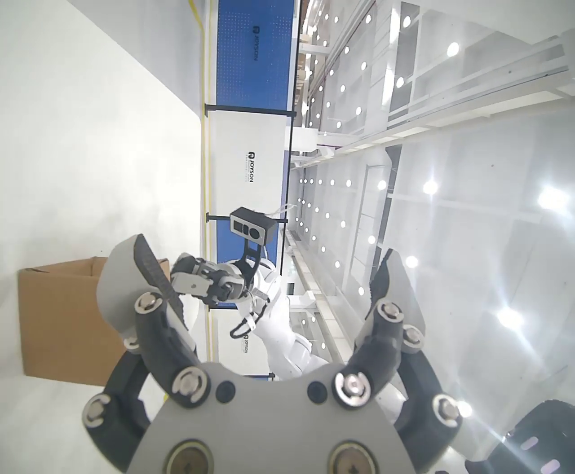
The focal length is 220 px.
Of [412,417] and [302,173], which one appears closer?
[412,417]

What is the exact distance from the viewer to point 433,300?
4356 mm

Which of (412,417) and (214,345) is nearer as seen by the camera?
(412,417)

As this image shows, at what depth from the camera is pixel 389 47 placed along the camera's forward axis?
14.262 ft

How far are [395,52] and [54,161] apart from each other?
6.517 metres

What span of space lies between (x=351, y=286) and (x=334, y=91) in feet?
18.742

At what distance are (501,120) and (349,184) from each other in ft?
11.603

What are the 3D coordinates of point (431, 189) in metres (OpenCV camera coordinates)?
(3.211, -1.055, 4.290)

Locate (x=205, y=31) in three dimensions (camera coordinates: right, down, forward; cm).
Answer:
(-80.7, -245.3, 235.5)

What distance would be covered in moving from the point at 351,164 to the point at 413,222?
100.22 inches

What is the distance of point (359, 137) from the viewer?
5.556 meters

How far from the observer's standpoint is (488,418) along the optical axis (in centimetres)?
345.8

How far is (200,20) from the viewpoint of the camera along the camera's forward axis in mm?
2156

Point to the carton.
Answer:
(58,323)

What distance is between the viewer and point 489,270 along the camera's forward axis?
3512mm

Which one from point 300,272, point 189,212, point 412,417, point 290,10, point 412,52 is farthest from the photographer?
point 300,272

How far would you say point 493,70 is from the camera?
2.976m

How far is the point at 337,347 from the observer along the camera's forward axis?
5873mm
